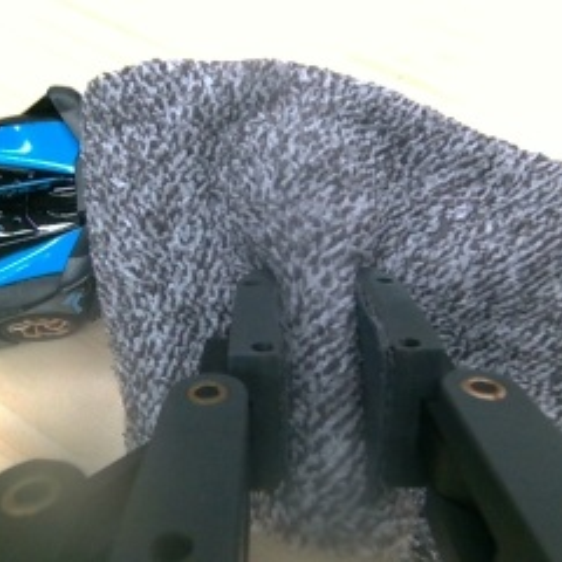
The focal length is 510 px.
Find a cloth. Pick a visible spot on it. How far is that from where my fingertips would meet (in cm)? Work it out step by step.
Where the fingertips would meet: pixel (308, 310), depth ≈ 11.2 cm
Cloth: pixel (382, 211), depth ≈ 9.6 cm
Forward = object depth - fingertip depth = 9.6 - 11.2 = -1.6 cm
Right of the fingertips ≈ 1.3 cm
Down from the fingertips ≈ -1.9 cm
Straight-line distance = √(forward² + right² + down²) = √((-1.6)² + 1.3² + (-1.9)²) = 2.8 cm
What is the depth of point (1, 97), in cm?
19.0
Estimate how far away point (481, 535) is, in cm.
6.2
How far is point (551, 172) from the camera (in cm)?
9.8
